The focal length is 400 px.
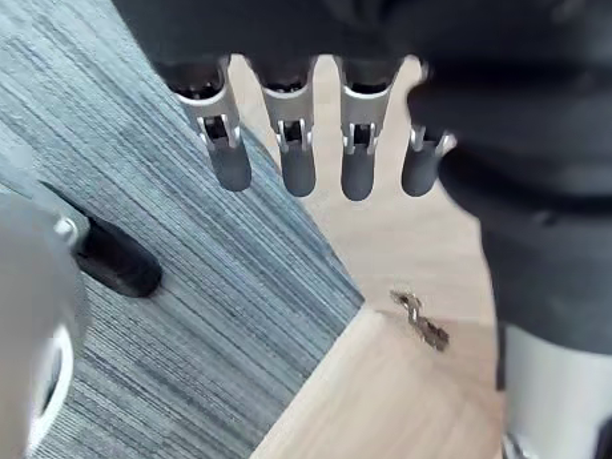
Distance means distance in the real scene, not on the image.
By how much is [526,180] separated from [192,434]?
618 mm

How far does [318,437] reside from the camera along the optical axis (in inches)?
21.92

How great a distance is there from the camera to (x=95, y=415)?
1.708ft

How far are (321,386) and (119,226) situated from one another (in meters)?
0.359

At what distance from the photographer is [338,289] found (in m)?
0.663

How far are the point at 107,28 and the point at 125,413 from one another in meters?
0.506

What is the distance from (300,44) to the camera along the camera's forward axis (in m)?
0.068

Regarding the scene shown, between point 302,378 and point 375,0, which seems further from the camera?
point 302,378

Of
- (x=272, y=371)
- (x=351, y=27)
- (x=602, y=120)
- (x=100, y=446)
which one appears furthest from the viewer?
(x=272, y=371)

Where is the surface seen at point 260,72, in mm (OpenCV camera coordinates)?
(-12, -43, 116)

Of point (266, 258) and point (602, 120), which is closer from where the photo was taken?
point (602, 120)

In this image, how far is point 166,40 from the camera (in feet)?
0.257

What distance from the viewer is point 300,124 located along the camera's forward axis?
6.03 inches

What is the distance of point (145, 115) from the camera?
585mm

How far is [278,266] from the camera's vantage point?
2.069 feet

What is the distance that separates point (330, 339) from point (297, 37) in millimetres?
620

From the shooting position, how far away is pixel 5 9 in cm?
54.1

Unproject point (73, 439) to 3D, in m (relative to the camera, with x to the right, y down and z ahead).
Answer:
(-0.289, 0.264, 0.510)

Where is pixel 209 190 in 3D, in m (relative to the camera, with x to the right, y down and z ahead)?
(-0.138, -0.054, 0.606)

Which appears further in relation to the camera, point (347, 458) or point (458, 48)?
point (347, 458)

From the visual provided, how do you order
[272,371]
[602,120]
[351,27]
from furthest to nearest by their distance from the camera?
[272,371] > [351,27] > [602,120]

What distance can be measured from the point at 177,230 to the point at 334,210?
8.79 inches

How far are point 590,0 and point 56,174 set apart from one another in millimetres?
606
